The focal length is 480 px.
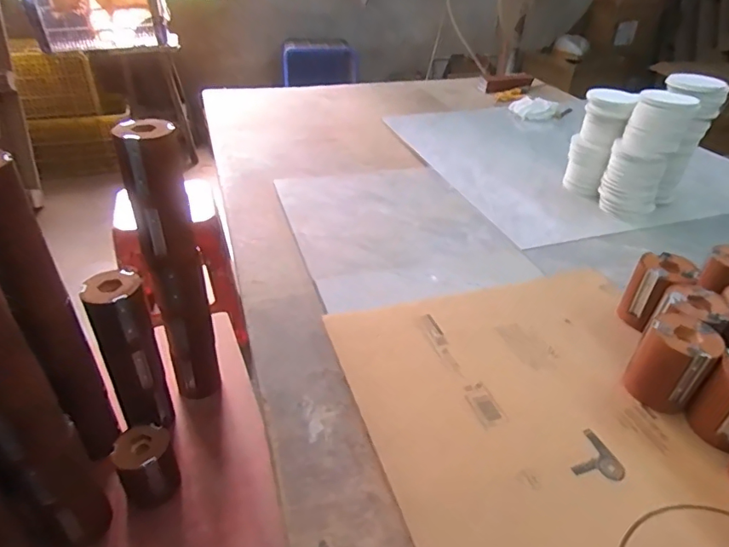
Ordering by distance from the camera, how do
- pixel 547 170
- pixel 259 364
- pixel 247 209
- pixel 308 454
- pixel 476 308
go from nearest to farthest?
1. pixel 308 454
2. pixel 259 364
3. pixel 476 308
4. pixel 247 209
5. pixel 547 170

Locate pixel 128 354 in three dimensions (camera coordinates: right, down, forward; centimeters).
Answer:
(-35.1, 11.9, 71.8)

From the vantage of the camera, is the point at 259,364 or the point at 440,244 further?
the point at 440,244

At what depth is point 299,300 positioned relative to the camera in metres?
0.777

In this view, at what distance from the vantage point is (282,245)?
3.006 feet

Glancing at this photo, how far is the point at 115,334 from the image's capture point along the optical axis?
693mm

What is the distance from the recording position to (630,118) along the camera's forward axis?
0.956 m

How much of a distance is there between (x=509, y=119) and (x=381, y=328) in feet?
3.451

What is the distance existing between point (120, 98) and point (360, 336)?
2.285 m

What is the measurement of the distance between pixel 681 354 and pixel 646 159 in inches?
21.48

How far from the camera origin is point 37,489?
594 millimetres

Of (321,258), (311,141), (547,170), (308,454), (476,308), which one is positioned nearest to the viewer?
(308,454)

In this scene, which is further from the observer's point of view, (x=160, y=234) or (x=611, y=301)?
(x=611, y=301)

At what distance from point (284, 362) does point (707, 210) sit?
0.972 meters

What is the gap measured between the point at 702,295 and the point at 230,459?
0.735 metres

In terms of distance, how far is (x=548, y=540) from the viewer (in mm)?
478

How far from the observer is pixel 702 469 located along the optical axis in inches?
21.77

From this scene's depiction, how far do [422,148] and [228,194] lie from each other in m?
0.544

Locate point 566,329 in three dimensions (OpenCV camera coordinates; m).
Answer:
(0.306, 0.084, 0.731)

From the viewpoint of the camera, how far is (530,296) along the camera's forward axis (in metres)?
0.789

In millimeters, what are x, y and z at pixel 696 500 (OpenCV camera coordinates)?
(357, 244, 521)

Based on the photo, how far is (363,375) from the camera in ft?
2.036

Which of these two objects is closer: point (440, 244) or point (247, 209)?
point (440, 244)
